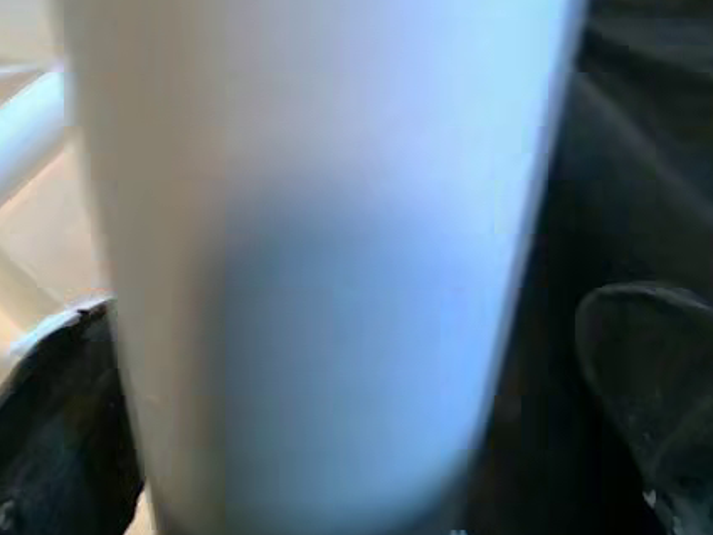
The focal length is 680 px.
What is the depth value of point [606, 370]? 9.3 cm
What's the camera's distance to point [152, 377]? 6.3 cm
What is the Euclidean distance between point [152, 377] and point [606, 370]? 6.1 cm
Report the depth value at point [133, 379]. 6.6 cm
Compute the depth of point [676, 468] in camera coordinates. 7.7 cm
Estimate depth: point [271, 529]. 6.3 cm
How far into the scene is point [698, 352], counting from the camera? 7.6 cm
